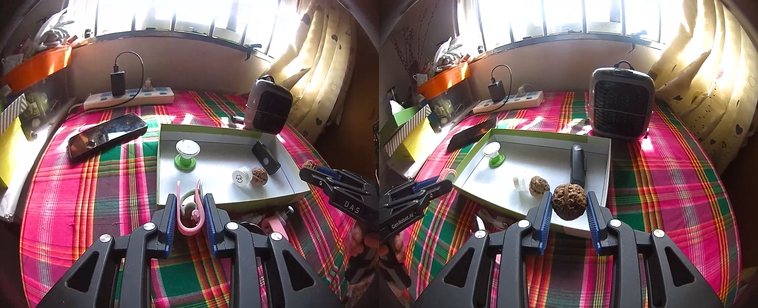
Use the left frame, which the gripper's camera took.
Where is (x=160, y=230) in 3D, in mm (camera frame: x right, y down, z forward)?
(-16, 39, 73)

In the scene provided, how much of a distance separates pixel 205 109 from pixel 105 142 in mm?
274

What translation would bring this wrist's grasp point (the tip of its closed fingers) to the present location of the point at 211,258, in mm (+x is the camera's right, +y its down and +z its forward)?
(25, 74, 5)

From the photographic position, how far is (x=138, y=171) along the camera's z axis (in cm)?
20.6

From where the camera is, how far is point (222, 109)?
405 mm

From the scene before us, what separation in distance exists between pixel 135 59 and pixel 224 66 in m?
0.330

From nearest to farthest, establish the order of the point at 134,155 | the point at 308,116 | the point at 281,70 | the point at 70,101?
the point at 134,155 < the point at 70,101 < the point at 281,70 < the point at 308,116

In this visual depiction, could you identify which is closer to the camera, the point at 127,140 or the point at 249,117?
the point at 127,140

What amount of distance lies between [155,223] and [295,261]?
8.2cm

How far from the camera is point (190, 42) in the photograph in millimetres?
387

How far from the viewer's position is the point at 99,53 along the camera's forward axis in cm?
32.6

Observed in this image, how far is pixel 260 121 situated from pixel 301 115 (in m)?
0.554

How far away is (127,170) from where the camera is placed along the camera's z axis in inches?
8.05

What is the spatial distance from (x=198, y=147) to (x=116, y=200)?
5.31 inches

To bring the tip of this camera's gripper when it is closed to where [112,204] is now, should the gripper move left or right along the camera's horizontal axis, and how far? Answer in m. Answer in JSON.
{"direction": "left", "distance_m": 0.098}

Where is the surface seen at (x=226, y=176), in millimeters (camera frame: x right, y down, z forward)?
(57, 24, 221)

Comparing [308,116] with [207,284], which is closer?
[207,284]

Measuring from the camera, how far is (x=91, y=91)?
40.7 centimetres

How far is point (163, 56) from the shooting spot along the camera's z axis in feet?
1.327

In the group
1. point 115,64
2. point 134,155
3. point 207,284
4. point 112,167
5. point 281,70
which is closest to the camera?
point 207,284

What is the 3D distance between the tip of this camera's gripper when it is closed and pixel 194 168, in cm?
9.4

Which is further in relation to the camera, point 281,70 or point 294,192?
point 281,70

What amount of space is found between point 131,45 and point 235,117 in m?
0.418

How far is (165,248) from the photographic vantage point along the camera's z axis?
0.066 m

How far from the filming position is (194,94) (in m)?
0.464

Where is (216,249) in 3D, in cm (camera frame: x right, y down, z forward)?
(1.4, 4.5, 6.4)

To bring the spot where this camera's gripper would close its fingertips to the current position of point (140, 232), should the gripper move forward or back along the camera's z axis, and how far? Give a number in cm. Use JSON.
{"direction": "back", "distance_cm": 6.0}
